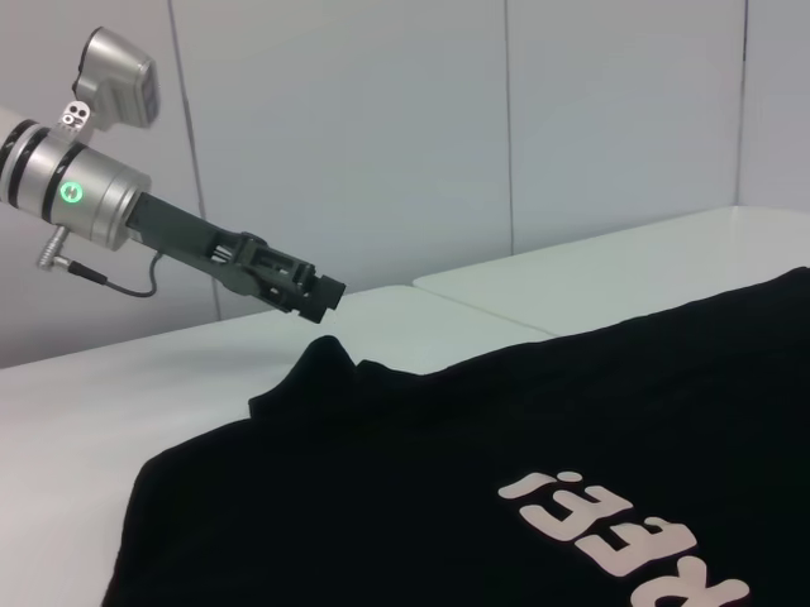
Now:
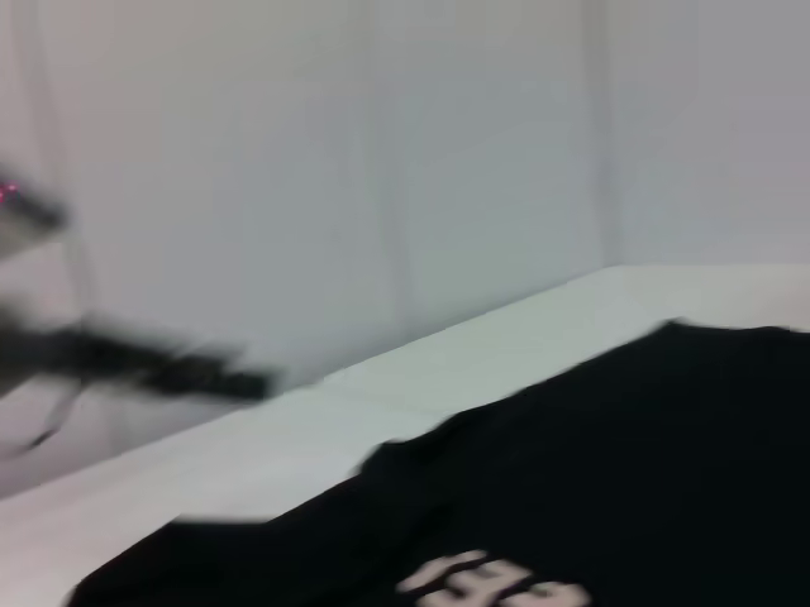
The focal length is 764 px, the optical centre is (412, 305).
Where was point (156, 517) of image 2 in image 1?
[247, 389]
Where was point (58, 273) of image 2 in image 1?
[173, 136]
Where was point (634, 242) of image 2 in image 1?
[766, 182]
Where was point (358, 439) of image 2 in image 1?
[452, 344]
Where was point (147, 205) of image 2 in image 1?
[265, 77]
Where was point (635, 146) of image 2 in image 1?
[787, 76]
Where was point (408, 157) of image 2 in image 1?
[537, 58]
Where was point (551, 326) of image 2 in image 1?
[663, 259]
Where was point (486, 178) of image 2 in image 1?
[617, 92]
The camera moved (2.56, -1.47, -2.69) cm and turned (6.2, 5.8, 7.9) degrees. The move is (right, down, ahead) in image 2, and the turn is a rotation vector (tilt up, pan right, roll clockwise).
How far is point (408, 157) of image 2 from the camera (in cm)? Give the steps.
Same point in image 1: (537, 58)
Lens distortion: small
Without the rotation = (537, 58) rotated by (-6.2, -5.8, -7.9) degrees = (428, 139)
Disparity in x = 428 - 408 = 20 px
Pixels from centre = 428 - 412 = 16 px
Depth = (focal length · move right - pixels from centre · move ahead) / disparity = (764 · 2.56 - 16 · (-2.69)) / 20 = (1955.84 - (-43.04)) / 20 = 1998.88 / 20 = 99.9 cm
